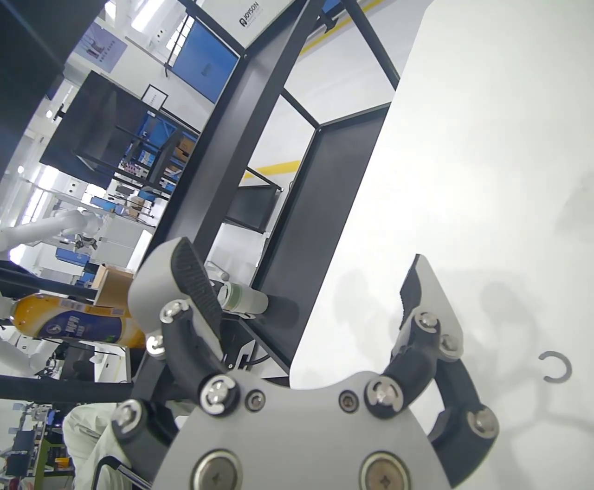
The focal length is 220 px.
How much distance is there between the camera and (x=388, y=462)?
46 mm

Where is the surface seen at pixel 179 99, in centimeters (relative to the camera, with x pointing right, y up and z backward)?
(-166.1, 196.2, -286.9)

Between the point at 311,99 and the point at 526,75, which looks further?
the point at 311,99

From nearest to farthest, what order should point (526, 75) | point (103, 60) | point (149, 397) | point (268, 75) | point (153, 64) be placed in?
point (149, 397)
point (526, 75)
point (268, 75)
point (103, 60)
point (153, 64)

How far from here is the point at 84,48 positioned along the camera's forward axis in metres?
2.151

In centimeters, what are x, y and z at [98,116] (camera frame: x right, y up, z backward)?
(-99.6, 62.5, -100.1)

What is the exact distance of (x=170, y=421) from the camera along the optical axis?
71mm

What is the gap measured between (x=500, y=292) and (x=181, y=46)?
3.822 meters

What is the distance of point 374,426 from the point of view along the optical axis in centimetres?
5.2

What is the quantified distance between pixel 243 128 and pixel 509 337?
16.10 inches

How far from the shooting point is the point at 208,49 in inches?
99.26

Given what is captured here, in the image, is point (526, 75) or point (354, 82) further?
point (354, 82)

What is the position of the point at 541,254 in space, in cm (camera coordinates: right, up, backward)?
(16.7, -0.6, -14.4)

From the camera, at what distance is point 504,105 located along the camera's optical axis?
193 millimetres

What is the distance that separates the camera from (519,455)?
114mm

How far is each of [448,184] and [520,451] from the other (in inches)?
8.13

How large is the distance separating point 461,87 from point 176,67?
12.091 ft

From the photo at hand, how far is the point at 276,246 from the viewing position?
80.6 cm

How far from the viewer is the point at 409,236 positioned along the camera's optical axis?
0.217m

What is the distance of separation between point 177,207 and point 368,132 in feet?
1.893

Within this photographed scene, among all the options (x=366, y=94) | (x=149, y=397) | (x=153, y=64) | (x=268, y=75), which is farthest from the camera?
(x=153, y=64)

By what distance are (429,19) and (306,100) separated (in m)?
1.866

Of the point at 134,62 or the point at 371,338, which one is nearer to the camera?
the point at 371,338
